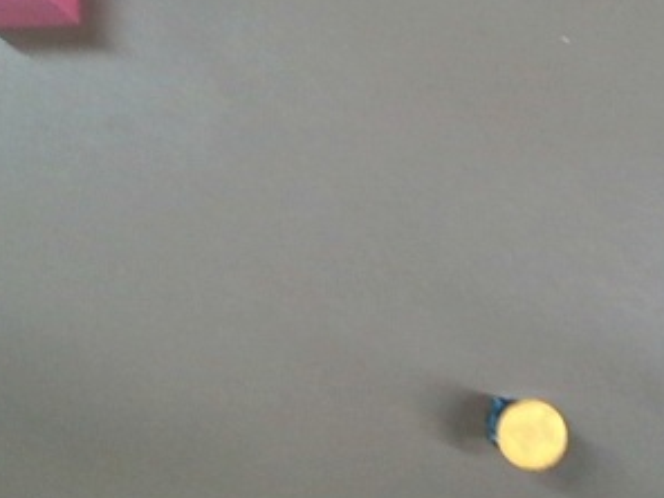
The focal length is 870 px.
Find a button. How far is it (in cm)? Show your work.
Position in the image: (526, 431)
Edges: (524, 469), (529, 397)
Size in pixels = √((529 − 524)² + (469 − 397)²) = 72 px
Physical size ≈ 4.0 cm
Distance = focal length × physical size / size in pixels = 870 × 4.0 / 72 = 48.3 cm
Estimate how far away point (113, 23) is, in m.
0.57
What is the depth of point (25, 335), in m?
0.55
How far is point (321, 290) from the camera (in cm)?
56.2
